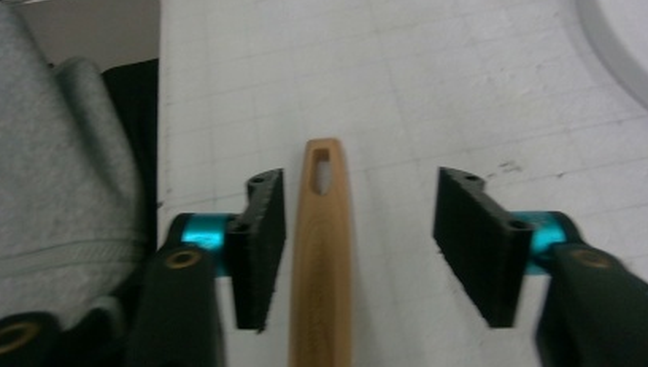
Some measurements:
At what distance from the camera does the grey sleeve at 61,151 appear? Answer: 7.7 inches.
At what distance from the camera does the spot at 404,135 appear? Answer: 6.5 inches.
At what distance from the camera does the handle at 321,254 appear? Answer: 5.4 inches.
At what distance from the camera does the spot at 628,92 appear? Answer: 6.3 inches.
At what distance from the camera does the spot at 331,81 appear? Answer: 7.0 inches.
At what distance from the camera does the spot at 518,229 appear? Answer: 2.6 inches.
